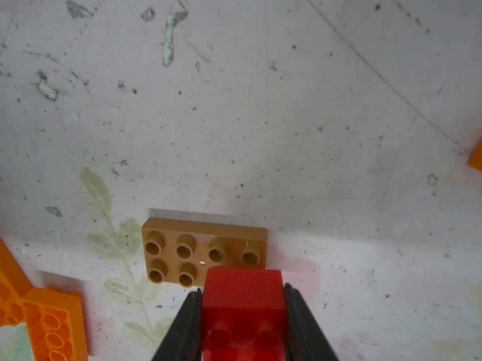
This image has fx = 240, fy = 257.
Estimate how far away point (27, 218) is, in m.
0.140
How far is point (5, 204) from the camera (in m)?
0.139
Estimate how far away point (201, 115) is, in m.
0.107
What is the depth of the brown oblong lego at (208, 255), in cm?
12.0
